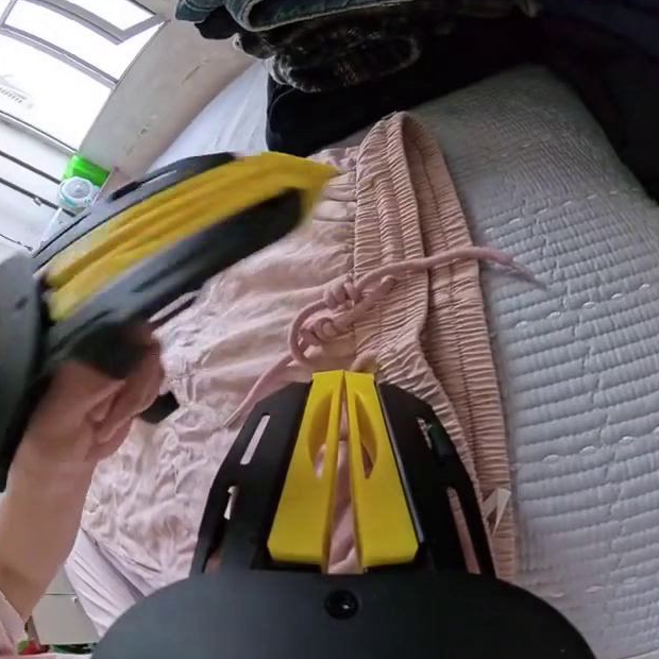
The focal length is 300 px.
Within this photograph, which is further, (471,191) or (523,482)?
(471,191)

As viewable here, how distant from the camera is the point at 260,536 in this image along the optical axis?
0.056 m

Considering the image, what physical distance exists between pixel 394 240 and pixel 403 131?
4.11 inches

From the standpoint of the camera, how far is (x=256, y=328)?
23.7cm

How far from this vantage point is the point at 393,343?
0.516 ft

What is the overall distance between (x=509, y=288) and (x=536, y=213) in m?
0.057

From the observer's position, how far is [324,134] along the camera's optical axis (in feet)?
1.021

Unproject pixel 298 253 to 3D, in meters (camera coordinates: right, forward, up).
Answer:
(-0.025, 0.238, 0.061)

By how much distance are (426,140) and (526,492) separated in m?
0.249

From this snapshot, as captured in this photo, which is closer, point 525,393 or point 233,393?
point 525,393

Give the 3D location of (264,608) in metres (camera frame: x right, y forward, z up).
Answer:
(-0.013, 0.037, -0.048)

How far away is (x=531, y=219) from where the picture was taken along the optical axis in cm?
15.1

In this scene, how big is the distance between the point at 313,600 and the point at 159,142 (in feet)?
7.749

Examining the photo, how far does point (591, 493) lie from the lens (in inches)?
3.36

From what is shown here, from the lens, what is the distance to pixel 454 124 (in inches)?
8.79

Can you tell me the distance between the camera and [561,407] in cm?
10.9

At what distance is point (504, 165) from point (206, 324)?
31.7cm

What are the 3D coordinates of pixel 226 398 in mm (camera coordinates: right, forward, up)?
(-87, 240, -55)

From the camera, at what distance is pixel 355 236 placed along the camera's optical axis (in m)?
0.205

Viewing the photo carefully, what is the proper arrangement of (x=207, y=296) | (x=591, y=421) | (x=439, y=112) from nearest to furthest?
1. (x=591, y=421)
2. (x=439, y=112)
3. (x=207, y=296)

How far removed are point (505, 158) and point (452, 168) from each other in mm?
41

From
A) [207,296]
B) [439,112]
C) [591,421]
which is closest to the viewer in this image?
[591,421]

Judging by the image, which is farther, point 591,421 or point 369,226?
point 369,226
